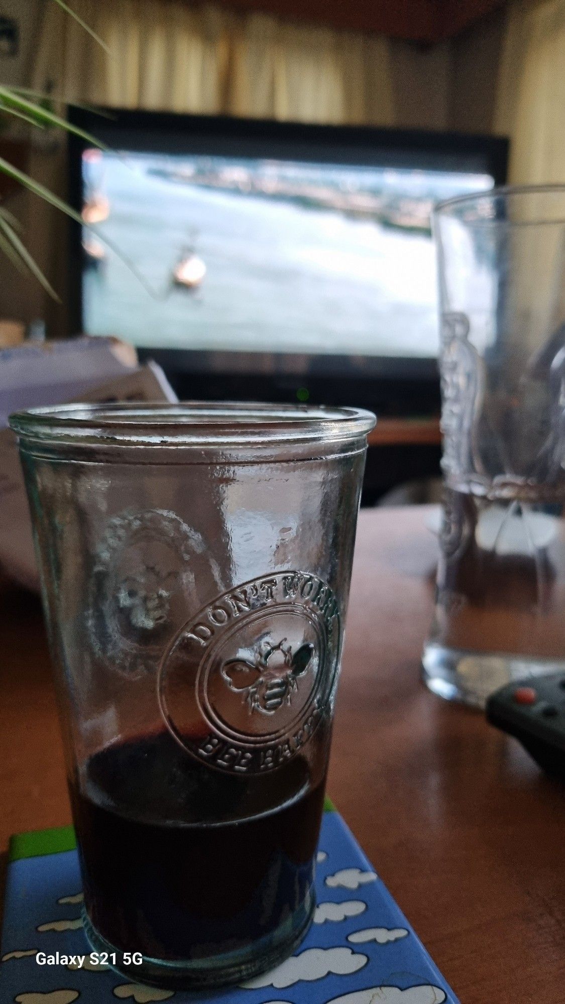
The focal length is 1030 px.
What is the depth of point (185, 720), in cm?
24.8
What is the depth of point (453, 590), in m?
0.396
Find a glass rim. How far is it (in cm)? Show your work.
Pixel: (187, 424)
Edges: (9, 421), (374, 421)
Apparent size = 374 − 9 = 365 px
Actual size ≈ 8.3 cm
Depth = focal length × actual size ÷ apparent size = 1030 × 8.3 ÷ 365 = 23.4 cm
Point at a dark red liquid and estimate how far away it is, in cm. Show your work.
Pixel: (188, 855)
Edges: (80, 839), (313, 859)
Apparent size = √((313 − 80)² + (859 − 839)²) = 234 px
Actual size ≈ 5.6 cm
Depth = focal length × actual size ÷ apparent size = 1030 × 5.6 ÷ 234 = 24.6 cm
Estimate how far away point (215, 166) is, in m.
1.763
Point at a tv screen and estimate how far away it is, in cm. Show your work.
Pixel: (268, 250)
Edges: (73, 226), (434, 274)
Apparent size = √((434 − 73)² + (274 − 226)²) = 364 px
Actual size ≈ 64.8 cm
Depth = focal length × actual size ÷ apparent size = 1030 × 64.8 ÷ 364 = 183.4 cm
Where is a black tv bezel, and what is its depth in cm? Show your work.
Pixel: (306, 146)
Edges: (74, 107), (438, 384)
Apparent size = √((438 − 74)² + (384 − 107)²) = 457 px
Actual size ≈ 80.7 cm
Depth = focal length × actual size ÷ apparent size = 1030 × 80.7 ÷ 457 = 181.9 cm
